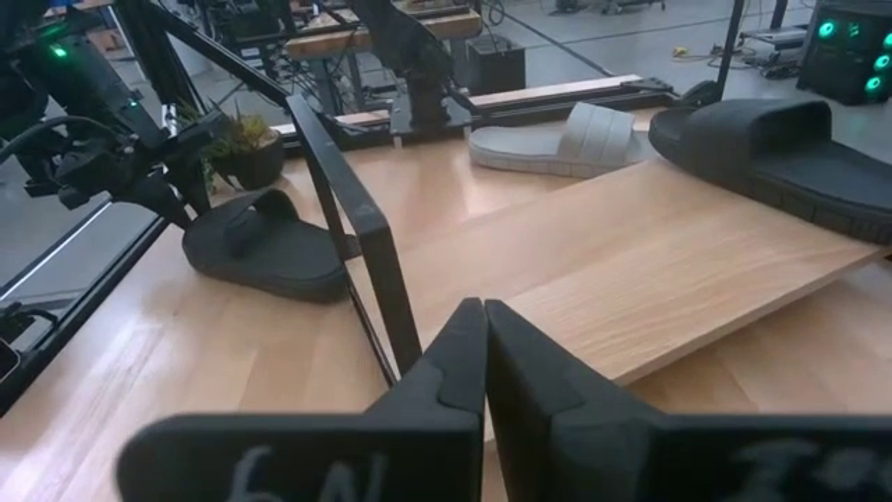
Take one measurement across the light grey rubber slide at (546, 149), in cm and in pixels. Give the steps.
Real size ≈ 17.4 cm
Edge pixels: (485, 166), (631, 128)
Size in the image = √((631 - 485)² + (166 - 128)²) = 151 px
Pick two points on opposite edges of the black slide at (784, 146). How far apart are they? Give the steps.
Real size ≈ 8.4 cm
Edge pixels: (763, 203), (803, 100)
Size in the image = √((803 - 763)² + (203 - 100)²) = 110 px
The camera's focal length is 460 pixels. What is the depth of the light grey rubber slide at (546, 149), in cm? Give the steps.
Depth = focal length × real size / size in the image = 460 × 17.4 / 151 = 53.0 cm
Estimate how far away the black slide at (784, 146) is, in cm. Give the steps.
Depth = focal length × real size / size in the image = 460 × 8.4 / 110 = 35.1 cm
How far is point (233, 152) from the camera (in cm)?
57.9
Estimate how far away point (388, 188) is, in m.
0.571
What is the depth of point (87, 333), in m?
0.403
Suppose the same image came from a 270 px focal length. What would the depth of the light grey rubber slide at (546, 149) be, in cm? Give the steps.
Depth = focal length × real size / size in the image = 270 × 17.4 / 151 = 31.1 cm
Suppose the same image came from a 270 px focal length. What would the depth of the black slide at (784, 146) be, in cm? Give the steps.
Depth = focal length × real size / size in the image = 270 × 8.4 / 110 = 20.6 cm
